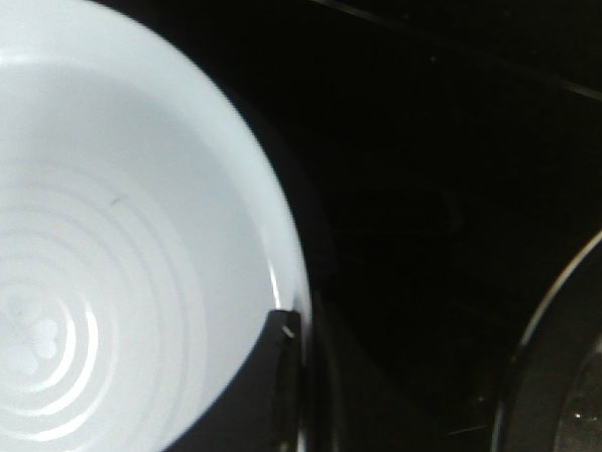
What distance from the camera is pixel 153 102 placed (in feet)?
0.435

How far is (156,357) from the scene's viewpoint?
135 mm

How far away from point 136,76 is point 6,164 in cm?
4.7

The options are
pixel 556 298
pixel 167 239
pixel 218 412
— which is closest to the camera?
pixel 218 412

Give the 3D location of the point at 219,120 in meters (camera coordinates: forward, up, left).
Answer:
(0.127, 0.027, 0.021)

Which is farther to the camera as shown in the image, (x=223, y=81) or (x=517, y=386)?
(x=223, y=81)

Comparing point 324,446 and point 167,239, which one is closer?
point 324,446

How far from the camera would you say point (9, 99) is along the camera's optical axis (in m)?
0.140

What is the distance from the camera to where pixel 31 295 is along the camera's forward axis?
0.457 feet

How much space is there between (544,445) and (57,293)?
0.419 ft

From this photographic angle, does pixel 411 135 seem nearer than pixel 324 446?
No

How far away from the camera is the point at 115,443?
13.5cm

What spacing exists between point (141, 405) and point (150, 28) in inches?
4.12

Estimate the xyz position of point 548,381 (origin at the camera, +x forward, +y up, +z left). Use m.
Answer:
(0.114, -0.035, -0.055)

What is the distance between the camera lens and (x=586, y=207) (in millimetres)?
126

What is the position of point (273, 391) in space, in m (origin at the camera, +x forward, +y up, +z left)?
(0.080, -0.026, 0.004)

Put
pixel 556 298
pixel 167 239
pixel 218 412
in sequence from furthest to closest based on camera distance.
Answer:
1. pixel 167 239
2. pixel 556 298
3. pixel 218 412

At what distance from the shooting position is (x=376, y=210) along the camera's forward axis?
13.4cm

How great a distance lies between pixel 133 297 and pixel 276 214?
0.154 feet

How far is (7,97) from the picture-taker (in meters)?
0.140

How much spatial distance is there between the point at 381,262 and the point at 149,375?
69mm

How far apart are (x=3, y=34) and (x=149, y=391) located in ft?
0.346

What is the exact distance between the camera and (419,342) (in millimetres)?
133
